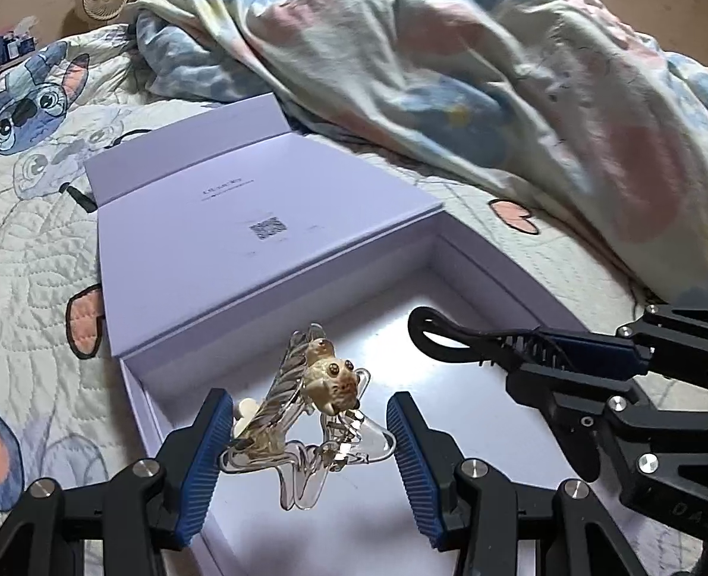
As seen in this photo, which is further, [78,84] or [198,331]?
[78,84]

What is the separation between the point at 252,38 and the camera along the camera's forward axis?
45.0 centimetres

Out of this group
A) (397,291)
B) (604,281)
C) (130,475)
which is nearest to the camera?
(130,475)

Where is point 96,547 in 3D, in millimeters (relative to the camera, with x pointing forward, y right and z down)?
(114, -125, 131)

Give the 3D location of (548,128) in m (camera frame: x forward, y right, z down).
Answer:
(0.336, 0.221, -0.176)

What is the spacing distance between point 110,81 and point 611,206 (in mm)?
772

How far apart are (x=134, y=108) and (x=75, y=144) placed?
14.7 centimetres

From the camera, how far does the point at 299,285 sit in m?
0.201

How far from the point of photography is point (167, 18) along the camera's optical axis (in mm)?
455

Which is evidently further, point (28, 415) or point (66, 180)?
point (66, 180)

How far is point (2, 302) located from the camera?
0.632 feet

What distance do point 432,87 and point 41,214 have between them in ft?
1.498

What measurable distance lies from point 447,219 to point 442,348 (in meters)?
0.131

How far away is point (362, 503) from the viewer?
164mm

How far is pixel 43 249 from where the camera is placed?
0.242 m

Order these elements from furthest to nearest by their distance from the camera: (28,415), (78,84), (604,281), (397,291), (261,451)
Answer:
(78,84) > (604,281) > (397,291) > (28,415) > (261,451)

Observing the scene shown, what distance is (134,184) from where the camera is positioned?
30.3 cm

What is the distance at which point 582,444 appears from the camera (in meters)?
0.107

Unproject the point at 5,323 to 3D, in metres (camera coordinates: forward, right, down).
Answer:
(0.183, -0.264, 0.024)

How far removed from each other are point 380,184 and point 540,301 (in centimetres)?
13.9

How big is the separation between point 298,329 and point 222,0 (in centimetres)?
62.4

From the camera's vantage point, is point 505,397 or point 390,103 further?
point 390,103

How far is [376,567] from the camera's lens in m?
0.141
